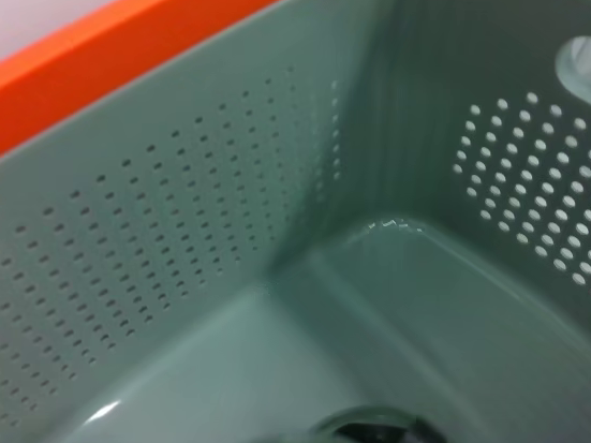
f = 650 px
With the surface at [129, 166] set to zero depth, the surface at [276, 354] sits at 106 millimeters.
With the surface at [12, 183] set to zero depth, the surface at [464, 78] sits at 65 millimeters.
With the surface at [14, 123] set to zero depth, the surface at [20, 283] sits at 45 millimeters.
The range from the camera to the surface at [64, 164] is 205 millimeters.
